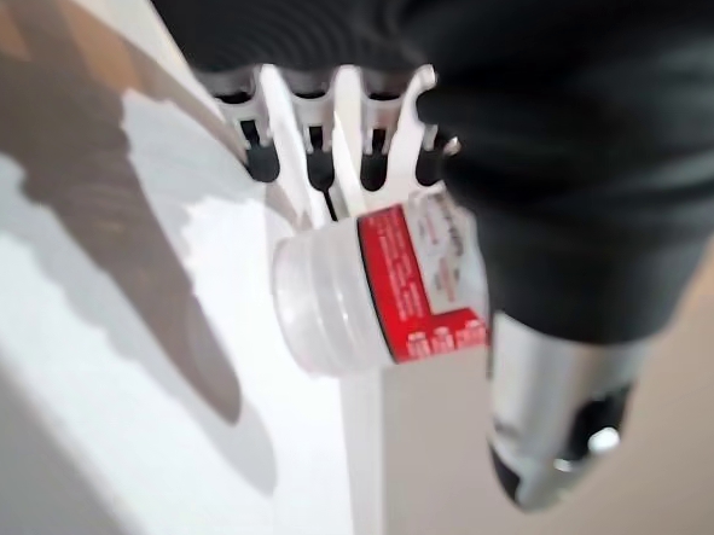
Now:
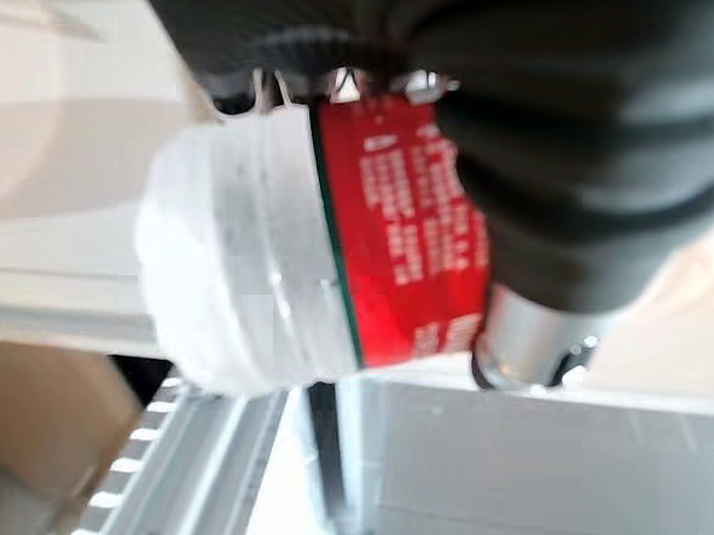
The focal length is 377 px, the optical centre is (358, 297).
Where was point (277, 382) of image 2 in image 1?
moved
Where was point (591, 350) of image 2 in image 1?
on the gripper
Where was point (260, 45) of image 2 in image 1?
on the gripper
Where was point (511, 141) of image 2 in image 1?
on the gripper
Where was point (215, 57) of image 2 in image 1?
on the gripper
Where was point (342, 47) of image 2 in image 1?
on the gripper
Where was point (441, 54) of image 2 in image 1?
on the gripper
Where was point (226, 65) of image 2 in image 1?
on the gripper
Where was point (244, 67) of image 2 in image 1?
on the gripper
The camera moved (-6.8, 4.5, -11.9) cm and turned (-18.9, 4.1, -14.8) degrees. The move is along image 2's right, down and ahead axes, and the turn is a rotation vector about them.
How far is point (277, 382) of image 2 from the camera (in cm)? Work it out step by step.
Match in image 1: it moved, so can't triangulate
Depth by eye ≈ 9.3 cm
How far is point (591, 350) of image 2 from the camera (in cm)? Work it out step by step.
Match in image 1: it moves with the camera, so can't triangulate
Depth by eye ≈ 7.9 cm
